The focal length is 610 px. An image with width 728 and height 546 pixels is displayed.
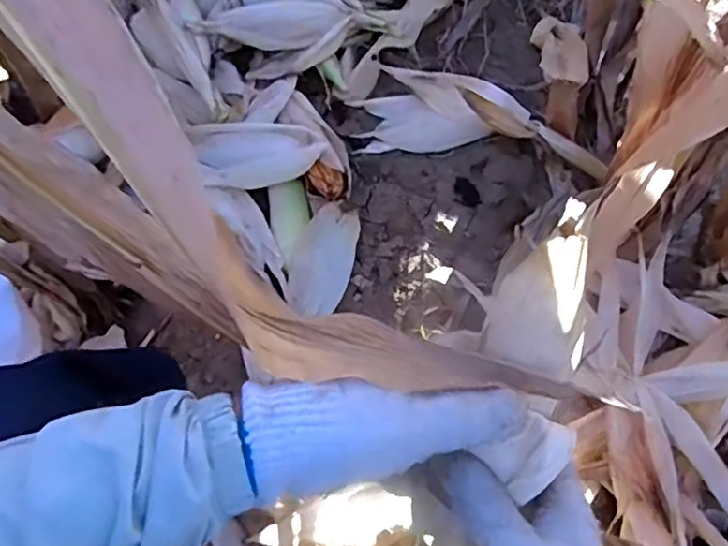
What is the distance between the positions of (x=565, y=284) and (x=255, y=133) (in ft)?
2.323

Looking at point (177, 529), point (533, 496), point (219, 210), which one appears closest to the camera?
point (177, 529)

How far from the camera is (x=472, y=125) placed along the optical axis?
0.929 m

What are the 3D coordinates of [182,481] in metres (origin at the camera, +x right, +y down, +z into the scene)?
(-0.083, 0.096, 0.293)

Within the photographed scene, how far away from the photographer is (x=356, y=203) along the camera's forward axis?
89.7cm

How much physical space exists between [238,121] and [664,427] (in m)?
0.724

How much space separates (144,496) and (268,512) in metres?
0.501

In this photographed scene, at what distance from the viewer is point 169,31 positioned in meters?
0.983

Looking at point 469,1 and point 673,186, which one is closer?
point 673,186

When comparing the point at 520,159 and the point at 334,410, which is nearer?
the point at 334,410

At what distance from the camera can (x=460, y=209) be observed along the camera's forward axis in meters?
0.926

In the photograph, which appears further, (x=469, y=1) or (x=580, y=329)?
(x=469, y=1)

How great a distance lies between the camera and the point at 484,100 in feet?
3.081

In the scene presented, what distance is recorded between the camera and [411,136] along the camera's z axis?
0.945m

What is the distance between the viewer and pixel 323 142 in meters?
0.925

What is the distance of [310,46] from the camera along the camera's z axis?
102.8 cm

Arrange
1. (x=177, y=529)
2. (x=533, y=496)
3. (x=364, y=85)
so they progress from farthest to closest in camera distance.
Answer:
1. (x=364, y=85)
2. (x=533, y=496)
3. (x=177, y=529)

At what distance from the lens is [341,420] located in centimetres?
30.5

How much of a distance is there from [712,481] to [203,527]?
0.528 metres

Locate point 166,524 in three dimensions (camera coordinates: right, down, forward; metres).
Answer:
(-0.090, 0.116, 0.294)

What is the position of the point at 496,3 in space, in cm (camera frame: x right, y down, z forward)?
(22.9, -46.6, 102.8)

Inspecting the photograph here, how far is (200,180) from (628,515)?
2.261 ft

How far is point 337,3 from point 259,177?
0.351 metres
